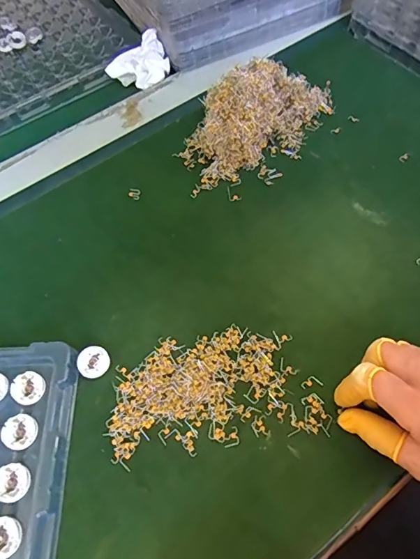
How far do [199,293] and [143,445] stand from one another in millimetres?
124

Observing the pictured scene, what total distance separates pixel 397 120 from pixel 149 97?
268 millimetres

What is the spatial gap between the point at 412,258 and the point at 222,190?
0.179m

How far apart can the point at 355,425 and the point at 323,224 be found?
0.576ft

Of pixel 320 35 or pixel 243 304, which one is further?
pixel 320 35

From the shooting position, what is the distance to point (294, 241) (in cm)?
37.1

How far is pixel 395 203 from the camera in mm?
386

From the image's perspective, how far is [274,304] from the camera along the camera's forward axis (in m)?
0.343

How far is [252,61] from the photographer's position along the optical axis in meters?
0.425

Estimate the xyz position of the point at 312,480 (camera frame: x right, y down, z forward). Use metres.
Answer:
(0.068, 0.134, 0.282)

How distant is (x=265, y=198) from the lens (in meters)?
0.397

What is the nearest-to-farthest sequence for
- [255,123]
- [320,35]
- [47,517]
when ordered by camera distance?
[47,517] < [255,123] < [320,35]

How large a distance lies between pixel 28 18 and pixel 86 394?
551mm

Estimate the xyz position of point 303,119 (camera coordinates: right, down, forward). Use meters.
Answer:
(0.096, -0.166, 0.440)

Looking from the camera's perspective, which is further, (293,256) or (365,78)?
(365,78)

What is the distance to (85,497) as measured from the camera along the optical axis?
28.2 centimetres

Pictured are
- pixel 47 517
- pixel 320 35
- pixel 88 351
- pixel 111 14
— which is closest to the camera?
pixel 47 517

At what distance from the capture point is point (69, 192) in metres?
0.414

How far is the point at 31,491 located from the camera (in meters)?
0.280

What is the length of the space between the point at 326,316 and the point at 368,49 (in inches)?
13.93

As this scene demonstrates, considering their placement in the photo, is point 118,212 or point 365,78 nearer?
point 118,212

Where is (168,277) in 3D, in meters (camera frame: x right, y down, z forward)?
(-0.036, -0.002, 0.365)

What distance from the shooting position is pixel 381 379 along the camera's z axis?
0.846ft
